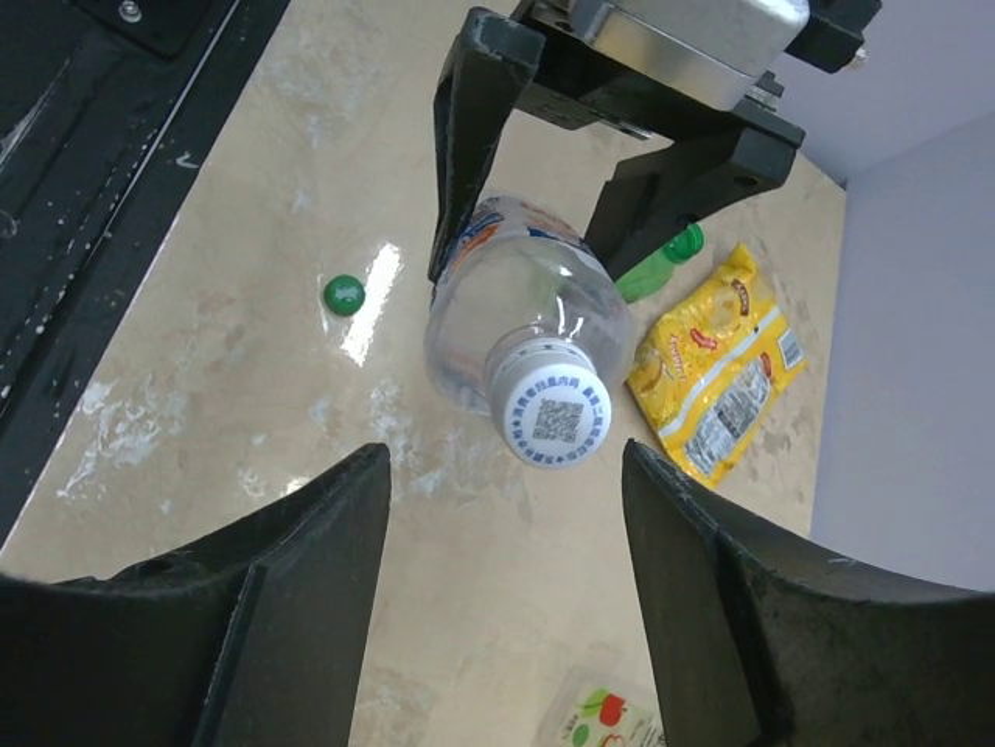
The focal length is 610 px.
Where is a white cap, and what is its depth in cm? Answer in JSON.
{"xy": [551, 405], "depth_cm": 15.4}
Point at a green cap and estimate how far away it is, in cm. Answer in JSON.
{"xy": [344, 294], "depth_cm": 46.2}
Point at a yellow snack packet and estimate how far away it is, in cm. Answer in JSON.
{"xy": [720, 357], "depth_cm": 63.5}
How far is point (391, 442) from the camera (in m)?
0.475
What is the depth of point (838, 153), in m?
0.834
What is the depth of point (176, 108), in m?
0.436
